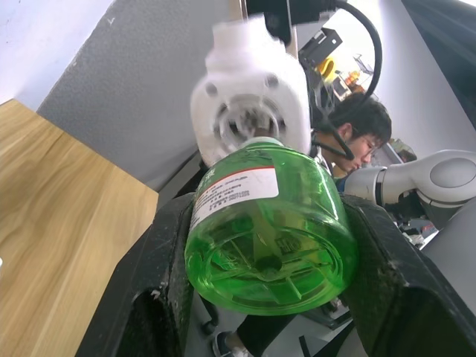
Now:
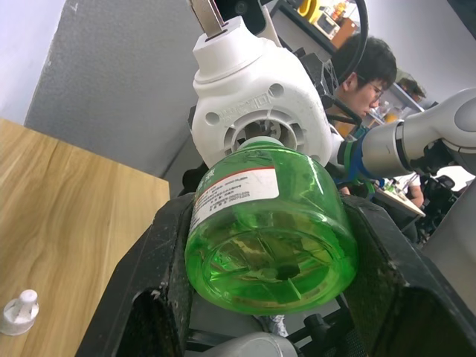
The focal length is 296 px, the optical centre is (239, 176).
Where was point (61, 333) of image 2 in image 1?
[14, 309]
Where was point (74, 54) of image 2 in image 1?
[99, 60]
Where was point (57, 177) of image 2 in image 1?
[53, 163]
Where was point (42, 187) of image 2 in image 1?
[36, 169]
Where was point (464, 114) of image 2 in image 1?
[439, 171]
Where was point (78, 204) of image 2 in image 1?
[66, 193]
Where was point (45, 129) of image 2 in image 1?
[54, 123]
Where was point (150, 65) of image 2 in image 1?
[167, 84]
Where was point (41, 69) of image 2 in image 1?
[65, 67]
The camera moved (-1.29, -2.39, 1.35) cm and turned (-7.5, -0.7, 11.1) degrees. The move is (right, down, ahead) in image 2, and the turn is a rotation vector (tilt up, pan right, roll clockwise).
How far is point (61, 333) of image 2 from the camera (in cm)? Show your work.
In image 1: (14, 309)
Lens distortion: small
Corrected for the turn = (14, 309) rotated by (7.5, 0.7, -11.1) degrees = (56, 301)
Parallax in y = 301 - 333 = -32 px
Pixels from centre = 301 - 176 = 125 px
Depth = (focal length * move down - pixels from centre * move ahead) / parallax = (296 * (-2.39) - 125 * 1.35) / (-32) = (-707.44 - 168.75) / (-32) = -876.19 / (-32) = 27.4 cm
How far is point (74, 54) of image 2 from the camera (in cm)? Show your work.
In image 1: (99, 60)
Lens distortion: small
Corrected for the turn = (99, 60) rotated by (7.5, 0.7, -11.1) degrees = (71, 45)
Parallax in y = 45 - 54 = -9 px, too small to triangulate
Depth by eye: about 62.2 cm
